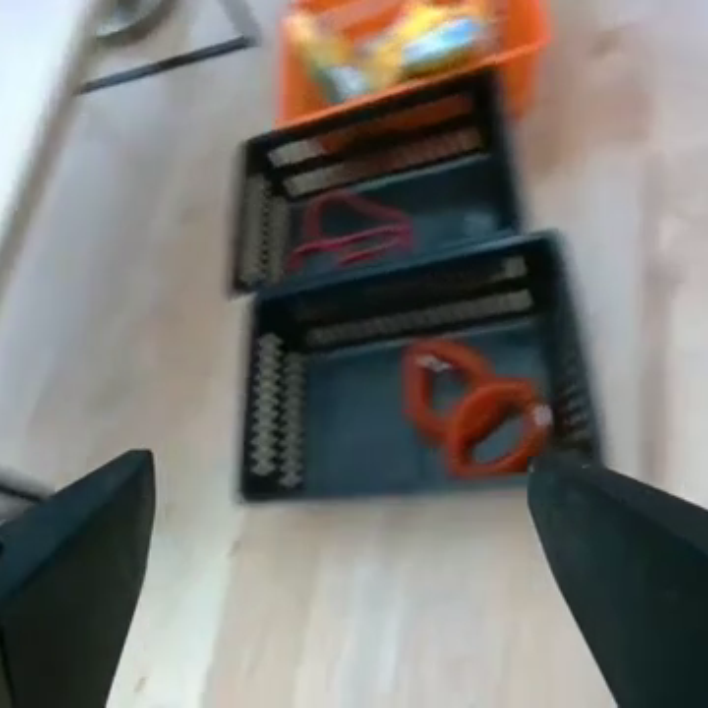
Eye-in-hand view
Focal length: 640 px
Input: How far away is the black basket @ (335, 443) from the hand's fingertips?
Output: Around 9.1 in to the black basket @ (335, 443).
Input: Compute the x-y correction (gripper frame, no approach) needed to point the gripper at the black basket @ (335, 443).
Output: You'd move 0.7 in right and 4.0 in down.
